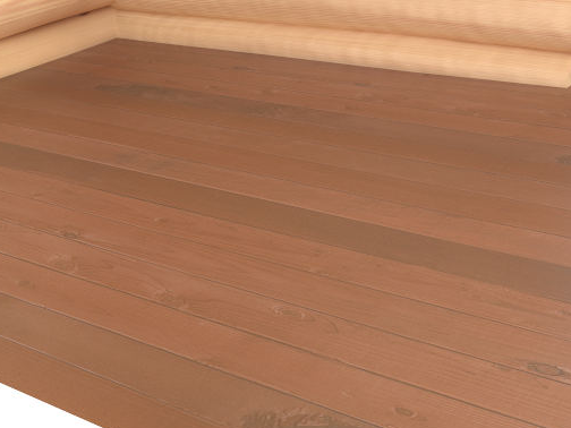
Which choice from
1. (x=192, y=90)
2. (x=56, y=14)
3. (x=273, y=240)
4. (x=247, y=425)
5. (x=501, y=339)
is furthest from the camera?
(x=56, y=14)

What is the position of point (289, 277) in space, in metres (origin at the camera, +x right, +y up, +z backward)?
(0.01, -0.20, -3.23)

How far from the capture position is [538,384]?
8.44ft

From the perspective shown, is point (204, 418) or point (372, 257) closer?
point (204, 418)

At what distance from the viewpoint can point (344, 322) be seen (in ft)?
9.68

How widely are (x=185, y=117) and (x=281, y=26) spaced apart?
116cm

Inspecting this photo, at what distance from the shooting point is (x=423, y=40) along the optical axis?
17.0 ft

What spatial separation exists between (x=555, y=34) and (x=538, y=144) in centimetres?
83

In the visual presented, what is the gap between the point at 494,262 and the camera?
126 inches

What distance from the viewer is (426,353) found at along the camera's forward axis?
2754mm

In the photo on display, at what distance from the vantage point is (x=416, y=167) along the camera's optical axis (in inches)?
157

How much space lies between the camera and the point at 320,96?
4932 millimetres

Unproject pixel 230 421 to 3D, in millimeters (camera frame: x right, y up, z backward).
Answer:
(-138, -525, -2562)

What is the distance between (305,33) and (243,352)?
3.07 meters

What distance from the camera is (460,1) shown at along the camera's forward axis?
4935mm

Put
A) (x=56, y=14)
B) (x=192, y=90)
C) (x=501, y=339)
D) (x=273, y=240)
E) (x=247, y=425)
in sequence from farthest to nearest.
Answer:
(x=56, y=14) → (x=192, y=90) → (x=273, y=240) → (x=501, y=339) → (x=247, y=425)

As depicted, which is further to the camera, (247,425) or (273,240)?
(273,240)

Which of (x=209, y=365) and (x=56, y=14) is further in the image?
(x=56, y=14)

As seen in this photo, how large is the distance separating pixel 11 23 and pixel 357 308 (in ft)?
11.8

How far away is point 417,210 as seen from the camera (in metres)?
3.61

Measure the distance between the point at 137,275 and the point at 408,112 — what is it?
176 cm

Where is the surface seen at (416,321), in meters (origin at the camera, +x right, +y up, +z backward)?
(0.38, -0.31, -2.92)

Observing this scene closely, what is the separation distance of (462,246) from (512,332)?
56cm
